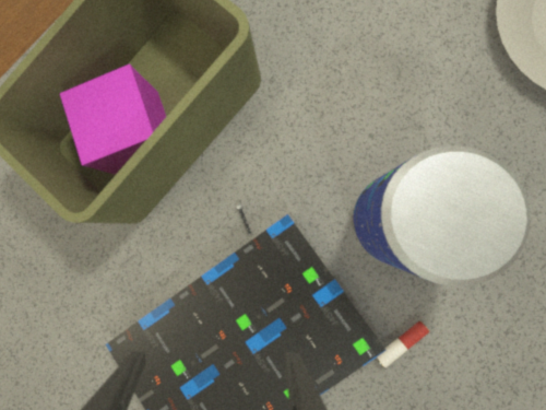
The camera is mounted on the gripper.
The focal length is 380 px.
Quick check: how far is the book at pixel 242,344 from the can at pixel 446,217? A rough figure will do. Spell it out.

Seven inches

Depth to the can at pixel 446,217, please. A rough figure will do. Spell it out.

Eight inches

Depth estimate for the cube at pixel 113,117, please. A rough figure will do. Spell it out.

Eleven inches

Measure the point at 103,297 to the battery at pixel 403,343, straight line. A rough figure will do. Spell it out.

Ten inches

